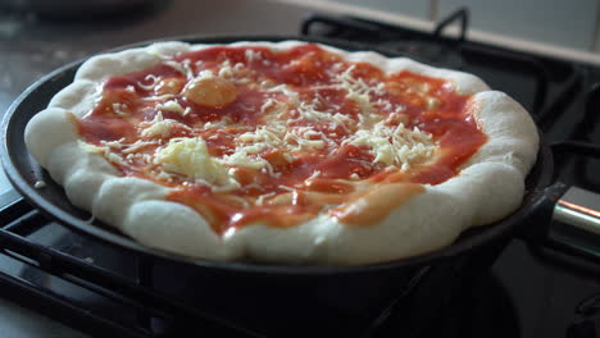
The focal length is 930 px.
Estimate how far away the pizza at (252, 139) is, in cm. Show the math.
Edges: (25, 149), (539, 149)
Real span ≈ 26.3 cm
Span in the image = 539 - 25 = 514 px
Depth = focal length * real span / span in the image = 930 * 26.3 / 514 = 47.6 cm
